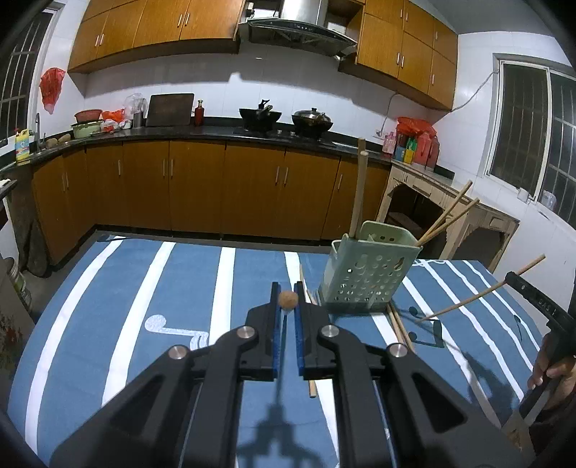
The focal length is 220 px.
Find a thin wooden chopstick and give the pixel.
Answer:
(288, 300)

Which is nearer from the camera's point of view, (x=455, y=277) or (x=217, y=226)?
(x=455, y=277)

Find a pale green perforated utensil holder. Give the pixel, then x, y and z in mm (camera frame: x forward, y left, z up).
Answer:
(364, 272), at (307, -112, -55)

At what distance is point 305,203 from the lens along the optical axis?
5.131 feet

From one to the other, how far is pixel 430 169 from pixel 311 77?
140.8 cm

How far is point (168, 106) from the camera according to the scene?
1462 millimetres

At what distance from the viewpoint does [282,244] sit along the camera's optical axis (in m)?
1.716

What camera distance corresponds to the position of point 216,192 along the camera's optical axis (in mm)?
1419

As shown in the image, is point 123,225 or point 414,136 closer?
point 123,225

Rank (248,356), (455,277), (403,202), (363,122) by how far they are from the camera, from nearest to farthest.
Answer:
(248,356), (455,277), (403,202), (363,122)

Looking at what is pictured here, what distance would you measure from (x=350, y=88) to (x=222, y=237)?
1743 millimetres

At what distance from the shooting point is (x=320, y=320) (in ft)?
0.293

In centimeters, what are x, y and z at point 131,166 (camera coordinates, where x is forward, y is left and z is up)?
(119.9, 107.7, 47.5)

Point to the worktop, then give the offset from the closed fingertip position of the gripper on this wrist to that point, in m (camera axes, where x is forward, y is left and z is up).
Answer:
[144,288], offset (0.176, 0.240, -0.055)

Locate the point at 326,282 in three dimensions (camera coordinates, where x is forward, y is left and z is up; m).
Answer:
(0.346, -0.062, -0.076)

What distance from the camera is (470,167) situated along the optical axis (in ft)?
4.522

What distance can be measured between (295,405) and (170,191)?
1.497 m

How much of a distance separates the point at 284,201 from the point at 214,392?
4.954ft

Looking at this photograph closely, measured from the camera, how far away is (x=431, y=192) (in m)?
1.044

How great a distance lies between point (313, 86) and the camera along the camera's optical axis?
162.4 centimetres
